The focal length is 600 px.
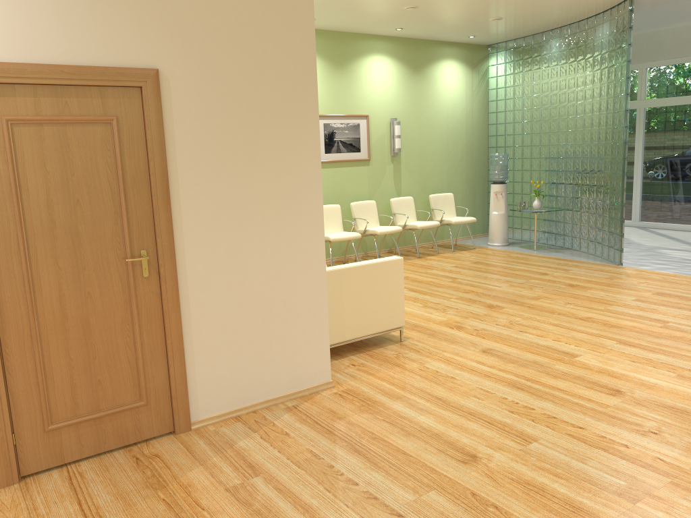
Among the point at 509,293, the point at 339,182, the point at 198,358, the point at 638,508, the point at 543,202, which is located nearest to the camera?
the point at 638,508

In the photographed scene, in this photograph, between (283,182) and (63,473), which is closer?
(63,473)

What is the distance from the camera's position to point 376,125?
9.25 m

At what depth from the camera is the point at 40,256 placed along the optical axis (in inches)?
121

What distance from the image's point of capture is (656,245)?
9289mm

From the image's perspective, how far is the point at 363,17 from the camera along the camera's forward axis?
7.85 m

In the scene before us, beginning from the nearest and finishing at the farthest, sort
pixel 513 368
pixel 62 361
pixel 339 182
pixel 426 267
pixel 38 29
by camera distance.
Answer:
pixel 38 29
pixel 62 361
pixel 513 368
pixel 426 267
pixel 339 182

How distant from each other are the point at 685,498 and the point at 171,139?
10.4ft

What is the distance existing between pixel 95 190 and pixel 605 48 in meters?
7.33

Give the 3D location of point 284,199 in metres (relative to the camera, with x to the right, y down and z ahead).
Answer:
(-0.39, -0.38, 3.83)

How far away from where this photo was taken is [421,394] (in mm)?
4034

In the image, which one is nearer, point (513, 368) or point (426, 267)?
point (513, 368)

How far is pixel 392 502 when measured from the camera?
9.25 feet

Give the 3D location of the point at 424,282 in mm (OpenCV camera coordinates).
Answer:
(970, 296, 7384)

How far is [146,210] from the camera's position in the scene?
11.0ft

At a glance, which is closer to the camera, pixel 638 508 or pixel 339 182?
pixel 638 508

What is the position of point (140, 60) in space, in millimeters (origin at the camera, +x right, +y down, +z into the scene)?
(-1103, -1071, 3224)

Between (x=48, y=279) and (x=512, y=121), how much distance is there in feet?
28.4

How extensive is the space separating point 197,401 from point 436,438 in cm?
145

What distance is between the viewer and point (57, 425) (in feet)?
10.5

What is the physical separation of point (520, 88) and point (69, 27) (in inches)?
327

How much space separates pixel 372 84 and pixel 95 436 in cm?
706

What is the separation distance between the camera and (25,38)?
291 centimetres
